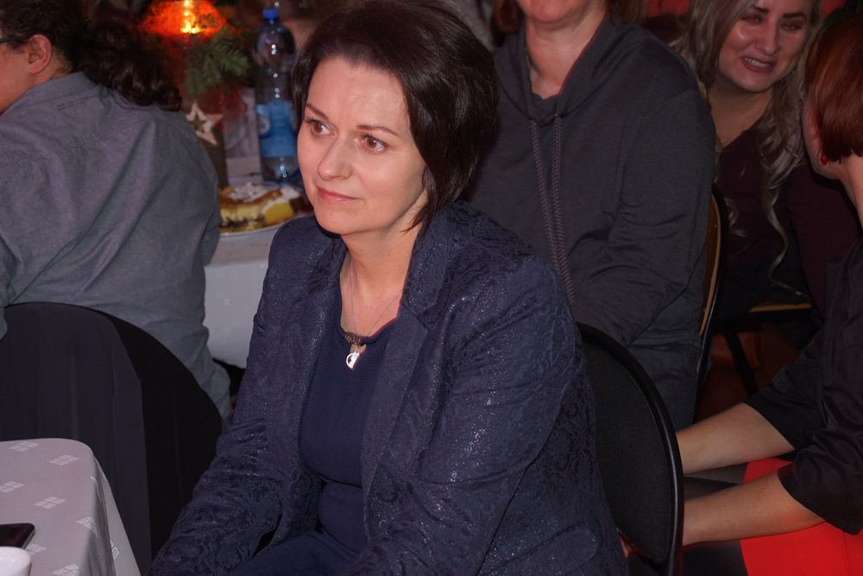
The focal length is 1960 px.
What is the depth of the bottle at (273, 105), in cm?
374.0
